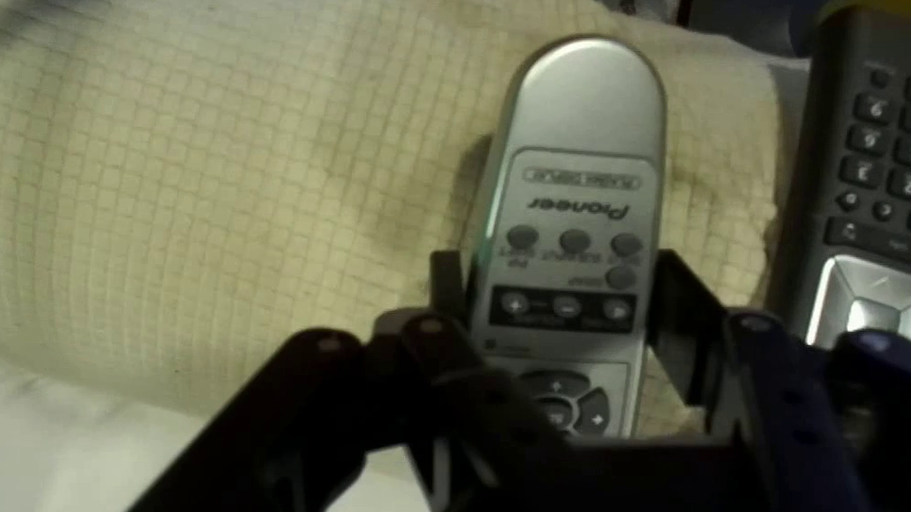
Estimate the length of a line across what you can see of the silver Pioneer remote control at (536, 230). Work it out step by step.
Physical size ~ 4.5 cm
Endpoints: (470, 223), (656, 244)
Apparent size = sqrt((656 - 470)**2 + (244 - 223)**2) = 187 px
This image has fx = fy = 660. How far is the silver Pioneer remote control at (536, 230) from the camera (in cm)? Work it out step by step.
Distance from the camera = focal length * physical size / apparent size = 660 * 4.5 / 187 = 15.9 cm
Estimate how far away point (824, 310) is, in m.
0.198
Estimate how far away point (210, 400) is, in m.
0.261
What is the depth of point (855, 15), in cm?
20.9
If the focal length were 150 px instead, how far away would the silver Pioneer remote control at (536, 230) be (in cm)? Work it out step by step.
Distance from the camera = focal length * physical size / apparent size = 150 * 4.5 / 187 = 3.6 cm
